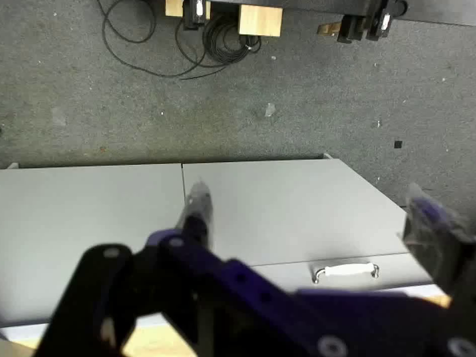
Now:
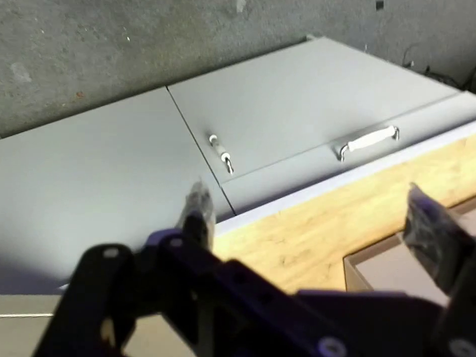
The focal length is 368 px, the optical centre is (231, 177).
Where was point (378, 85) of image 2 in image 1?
[374, 219]
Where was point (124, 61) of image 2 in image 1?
[152, 131]
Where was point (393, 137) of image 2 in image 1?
[372, 274]
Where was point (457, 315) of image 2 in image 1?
on the gripper
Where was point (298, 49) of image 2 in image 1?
[311, 163]
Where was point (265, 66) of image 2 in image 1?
[277, 170]
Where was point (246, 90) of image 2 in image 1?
[251, 187]
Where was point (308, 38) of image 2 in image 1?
[324, 156]
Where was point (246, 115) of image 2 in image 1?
[242, 211]
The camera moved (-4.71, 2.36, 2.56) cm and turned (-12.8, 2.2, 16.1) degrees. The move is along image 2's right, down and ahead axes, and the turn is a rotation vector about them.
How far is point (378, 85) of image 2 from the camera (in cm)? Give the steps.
In image 1: (374, 219)
Lens distortion: small
Without the rotation = (374, 219) rotated by (12.8, -2.2, -16.1) degrees = (354, 98)
Shift in x = 354 - 378 = -24 px
Pixels from centre = 354 - 231 = 123 px
Depth = (focal length × move right - pixels from centre × move ahead) / shift = (368 × (-4.71) - 123 × 2.56) / (-24) = (-1733.28 - 314.88) / (-24) = -2048.16 / (-24) = 85.3 cm
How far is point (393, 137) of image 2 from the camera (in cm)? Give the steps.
In image 1: (372, 274)
Lens distortion: small
Without the rotation = (372, 274) rotated by (12.8, -2.2, -16.1) degrees = (363, 151)
Shift in x = 363 - 393 = -30 px
Pixels from centre = 363 - 231 = 132 px
Depth = (focal length × move right - pixels from centre × move ahead) / shift = (368 × (-4.71) - 132 × 2.56) / (-30) = (-1733.28 - 337.92) / (-30) = -2071.2 / (-30) = 69.0 cm
